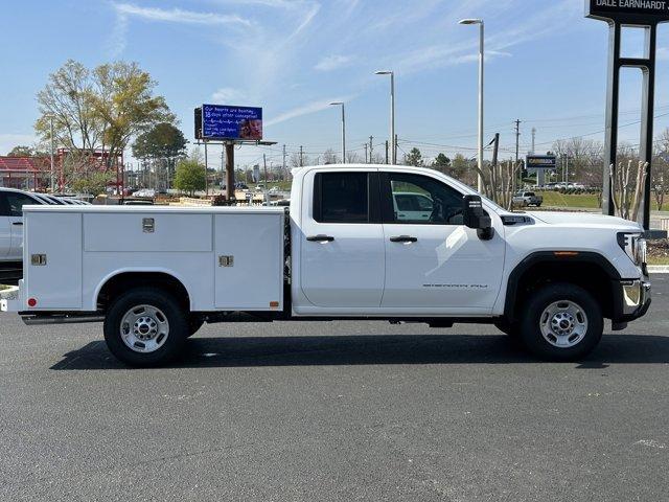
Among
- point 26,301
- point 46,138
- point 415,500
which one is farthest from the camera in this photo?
point 46,138

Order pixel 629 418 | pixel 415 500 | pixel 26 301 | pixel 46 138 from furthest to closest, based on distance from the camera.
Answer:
pixel 46 138 → pixel 26 301 → pixel 629 418 → pixel 415 500

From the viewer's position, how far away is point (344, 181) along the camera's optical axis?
693 cm

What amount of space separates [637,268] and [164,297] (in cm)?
480

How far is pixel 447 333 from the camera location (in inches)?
343

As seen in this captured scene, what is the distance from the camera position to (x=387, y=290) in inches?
267

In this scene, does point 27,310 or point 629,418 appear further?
point 27,310

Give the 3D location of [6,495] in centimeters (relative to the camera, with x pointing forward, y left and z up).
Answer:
(395, 191, -142)

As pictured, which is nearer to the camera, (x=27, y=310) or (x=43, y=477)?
(x=43, y=477)

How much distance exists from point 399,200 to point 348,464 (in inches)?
126

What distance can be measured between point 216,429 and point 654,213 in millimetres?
49276

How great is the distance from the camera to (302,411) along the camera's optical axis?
548 cm

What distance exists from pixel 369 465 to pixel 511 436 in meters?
1.17

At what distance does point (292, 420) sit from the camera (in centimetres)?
525

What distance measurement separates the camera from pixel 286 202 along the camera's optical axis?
24.8 ft

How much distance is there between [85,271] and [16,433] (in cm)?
205

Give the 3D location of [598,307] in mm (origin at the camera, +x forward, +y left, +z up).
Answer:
(6980, -2711, -585)

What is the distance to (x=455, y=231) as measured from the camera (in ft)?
22.2

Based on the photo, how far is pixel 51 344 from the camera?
8055 mm

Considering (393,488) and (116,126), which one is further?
(116,126)

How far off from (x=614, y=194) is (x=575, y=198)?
60.0 m

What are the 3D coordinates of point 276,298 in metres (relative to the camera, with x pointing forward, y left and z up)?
(6.81, 0.58, -0.48)

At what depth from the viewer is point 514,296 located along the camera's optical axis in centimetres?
686
